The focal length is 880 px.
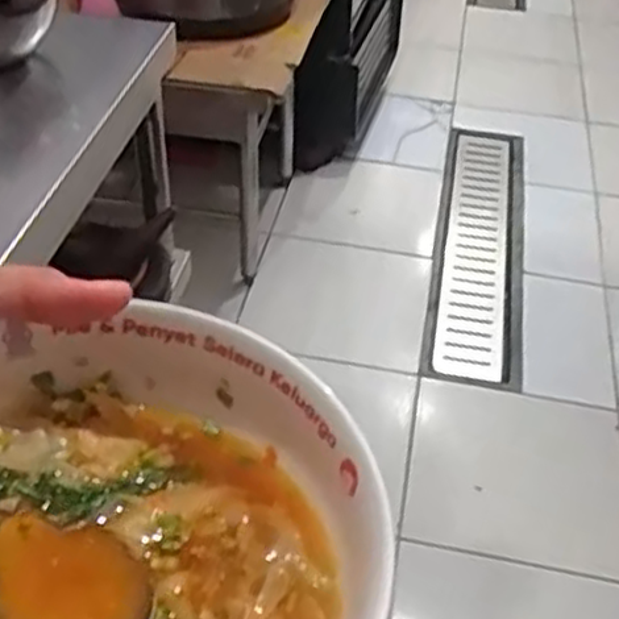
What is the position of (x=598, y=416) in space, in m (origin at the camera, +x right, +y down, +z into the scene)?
(0.598, 0.222, 1.832)

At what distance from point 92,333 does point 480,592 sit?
1365mm

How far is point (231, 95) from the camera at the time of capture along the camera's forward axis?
182.8cm

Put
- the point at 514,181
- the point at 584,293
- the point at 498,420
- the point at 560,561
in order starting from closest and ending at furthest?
1. the point at 560,561
2. the point at 498,420
3. the point at 584,293
4. the point at 514,181

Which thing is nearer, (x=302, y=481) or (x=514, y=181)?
(x=302, y=481)

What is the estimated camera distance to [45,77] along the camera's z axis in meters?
1.010

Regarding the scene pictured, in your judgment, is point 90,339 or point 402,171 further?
point 402,171

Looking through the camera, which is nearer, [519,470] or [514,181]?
[519,470]

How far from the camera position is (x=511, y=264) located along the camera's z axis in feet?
7.653

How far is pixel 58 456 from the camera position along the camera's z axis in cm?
28.4

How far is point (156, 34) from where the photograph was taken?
108.6 cm

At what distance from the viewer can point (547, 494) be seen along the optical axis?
1.667 metres

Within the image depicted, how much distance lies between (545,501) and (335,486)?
1.490 m

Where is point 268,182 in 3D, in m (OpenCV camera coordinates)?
(-0.118, -0.361, 2.498)

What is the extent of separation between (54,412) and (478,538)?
1385 millimetres

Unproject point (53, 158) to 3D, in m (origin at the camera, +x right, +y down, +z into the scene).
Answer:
(-0.300, -0.177, 1.025)

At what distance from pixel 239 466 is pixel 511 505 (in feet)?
4.743

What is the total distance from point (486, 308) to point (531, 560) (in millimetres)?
830

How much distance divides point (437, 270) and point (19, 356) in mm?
2260

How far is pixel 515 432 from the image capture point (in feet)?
5.851

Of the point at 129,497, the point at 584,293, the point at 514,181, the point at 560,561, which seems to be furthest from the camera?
the point at 514,181

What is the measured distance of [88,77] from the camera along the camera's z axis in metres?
1.010

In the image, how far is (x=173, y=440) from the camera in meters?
0.297
